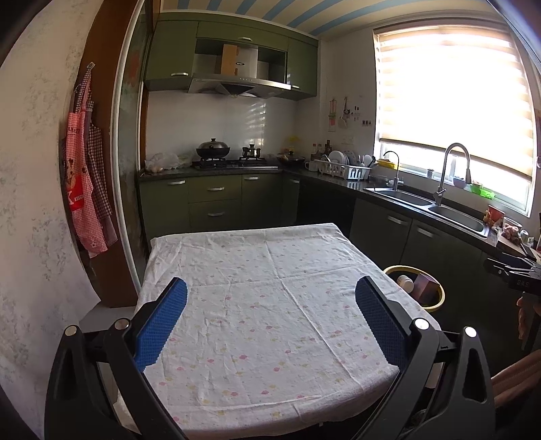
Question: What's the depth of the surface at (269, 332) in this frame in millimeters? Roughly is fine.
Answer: 323 millimeters.

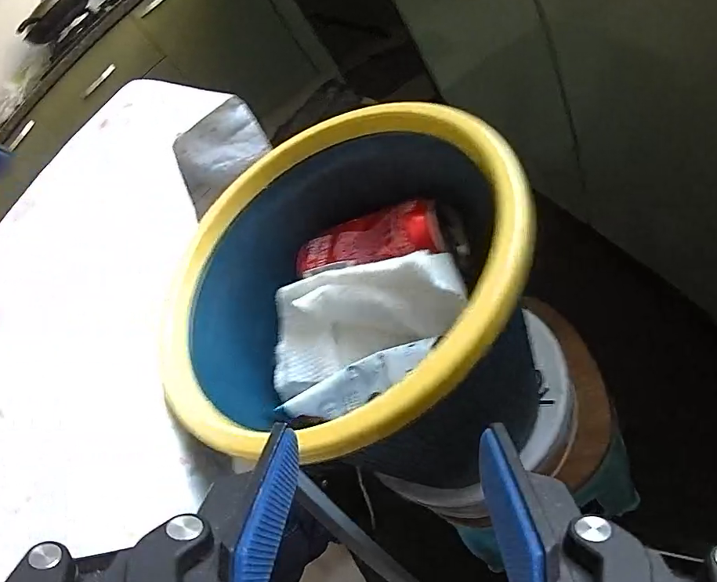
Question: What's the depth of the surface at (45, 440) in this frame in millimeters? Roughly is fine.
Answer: 225 millimeters.

